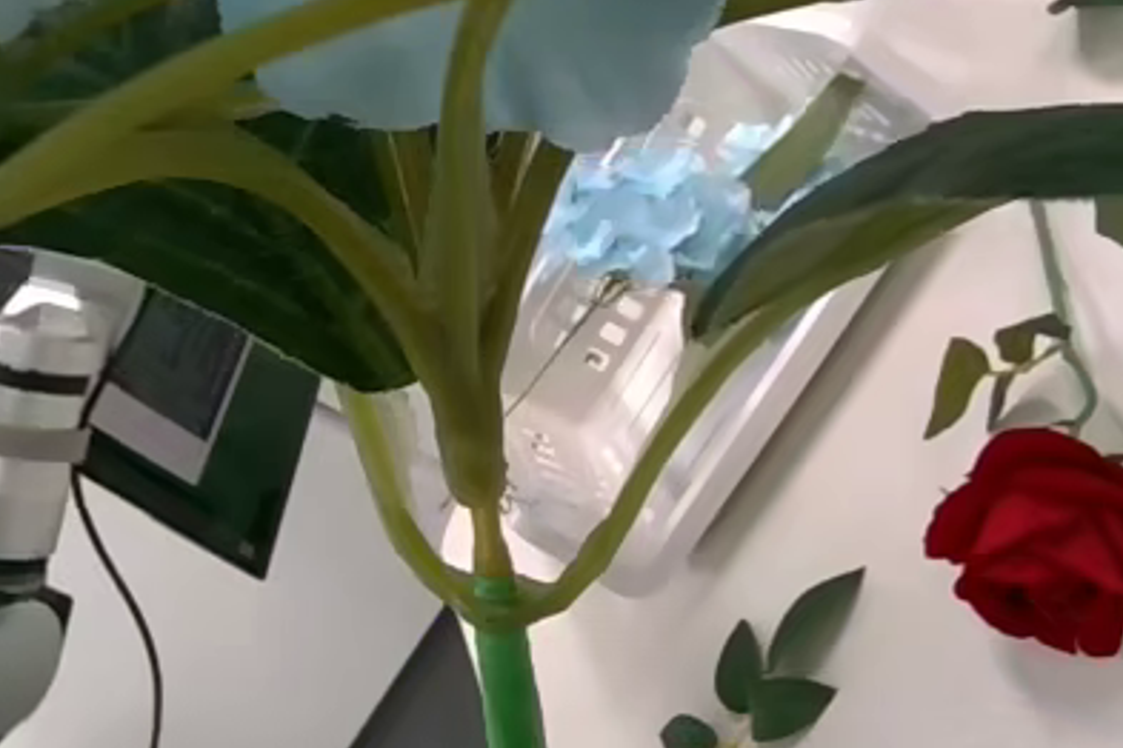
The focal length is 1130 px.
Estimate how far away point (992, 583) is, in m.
0.454
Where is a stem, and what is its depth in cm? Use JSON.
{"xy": [1047, 246], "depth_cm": 58.8}
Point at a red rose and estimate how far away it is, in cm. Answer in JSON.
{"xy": [1052, 538], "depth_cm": 42.6}
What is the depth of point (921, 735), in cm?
51.0
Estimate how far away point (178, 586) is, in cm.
270.1
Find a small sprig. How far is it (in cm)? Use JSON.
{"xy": [772, 698], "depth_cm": 59.8}
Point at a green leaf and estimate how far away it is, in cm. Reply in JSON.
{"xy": [810, 626], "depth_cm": 60.4}
